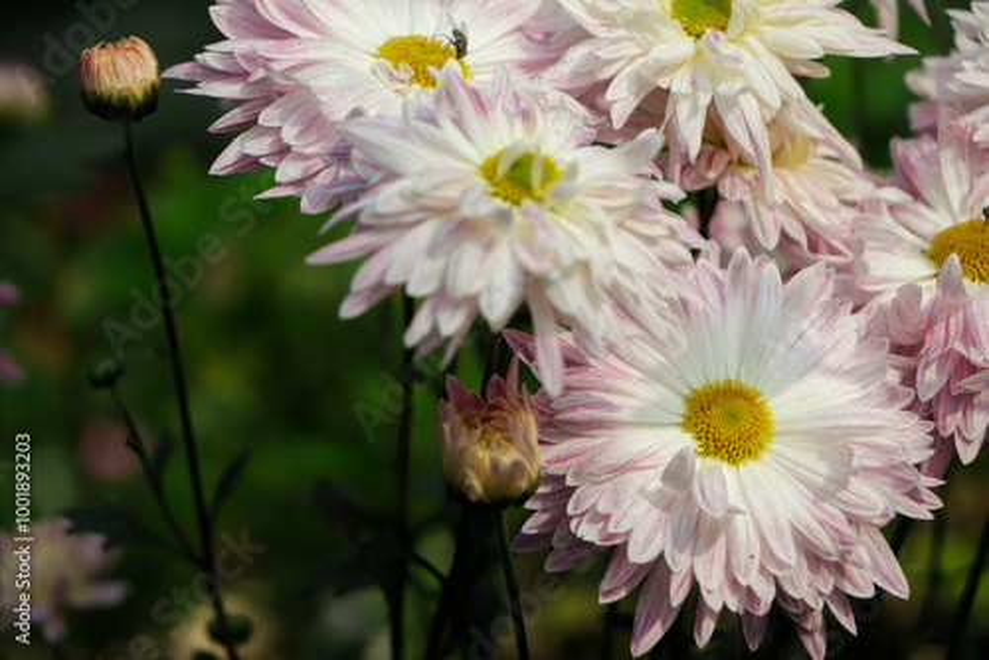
distance the yellow pollen disc at x=420, y=56 to the chrysanthemum flower at x=507, y=218 - 8.9 centimetres
farthest of the thin dark stem at x=153, y=477 and the chrysanthemum flower at x=507, y=218 - the thin dark stem
width of the flower bud at x=489, y=441 - 1.7 centimetres
foreground pick, the flower bud at x=489, y=441 vs the yellow pollen disc at x=420, y=56 - the flower bud
the yellow pollen disc at x=420, y=56 vs the chrysanthemum flower at x=507, y=218 bigger - the chrysanthemum flower
the thin dark stem at x=153, y=477 width, estimated - 0.2 centimetres
